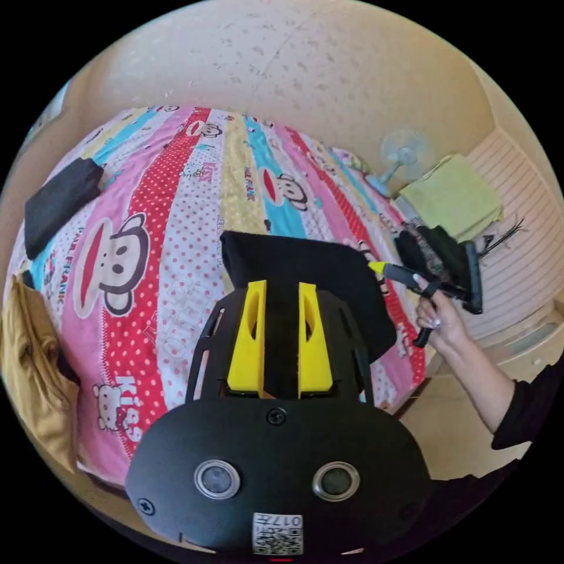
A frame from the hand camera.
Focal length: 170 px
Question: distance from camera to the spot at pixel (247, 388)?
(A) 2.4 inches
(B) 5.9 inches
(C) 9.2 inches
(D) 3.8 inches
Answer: (A)

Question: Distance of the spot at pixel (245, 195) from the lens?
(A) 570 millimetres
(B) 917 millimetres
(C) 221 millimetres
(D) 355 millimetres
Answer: (D)

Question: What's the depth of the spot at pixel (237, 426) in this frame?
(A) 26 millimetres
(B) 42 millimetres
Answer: (B)

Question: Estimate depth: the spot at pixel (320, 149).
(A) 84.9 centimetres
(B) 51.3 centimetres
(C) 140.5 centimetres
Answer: (A)

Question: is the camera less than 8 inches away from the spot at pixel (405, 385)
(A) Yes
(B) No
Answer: (B)

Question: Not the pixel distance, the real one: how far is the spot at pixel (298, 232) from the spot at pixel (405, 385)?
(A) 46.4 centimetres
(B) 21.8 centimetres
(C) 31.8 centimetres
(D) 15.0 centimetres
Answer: (A)

